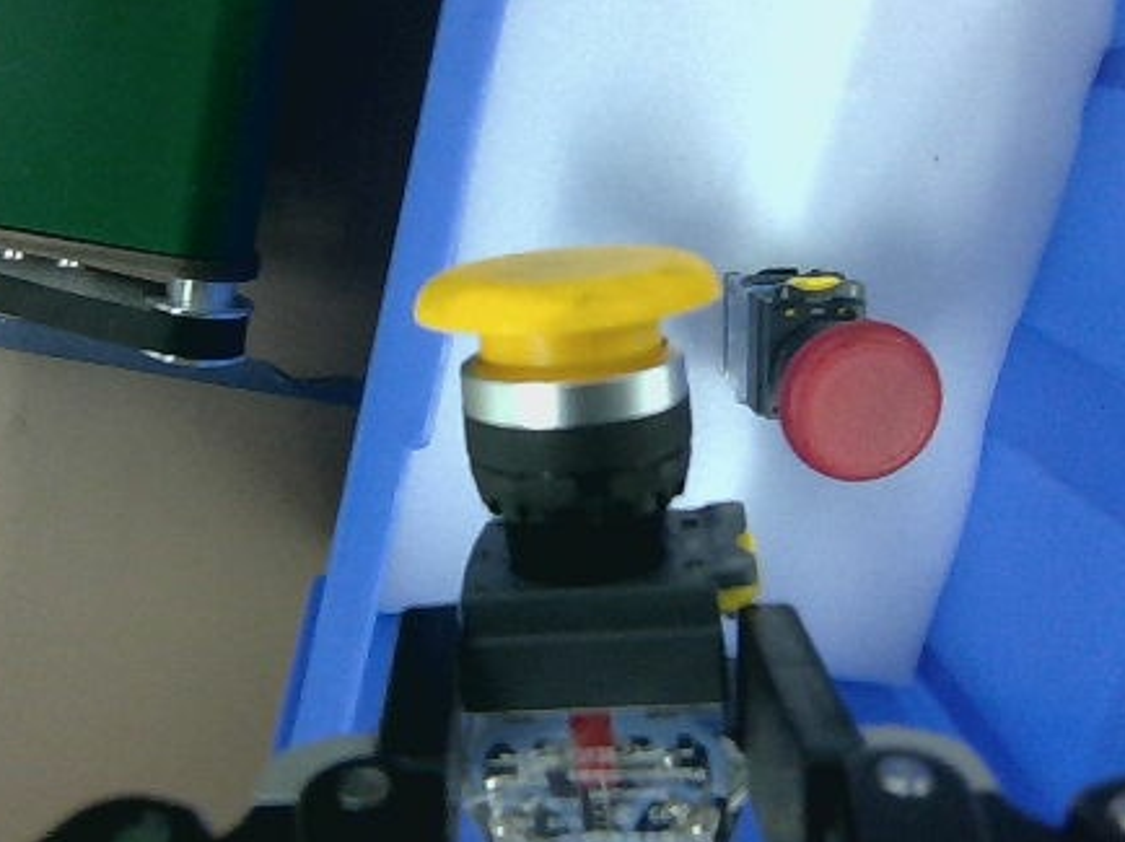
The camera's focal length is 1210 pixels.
> What's the end-to-end length of the yellow-capped button at <558, 314> (meters)?
0.036m.
> Need depth of the yellow-capped button at <558, 314> from the camera. In meters, please.
Approximately 0.149m.
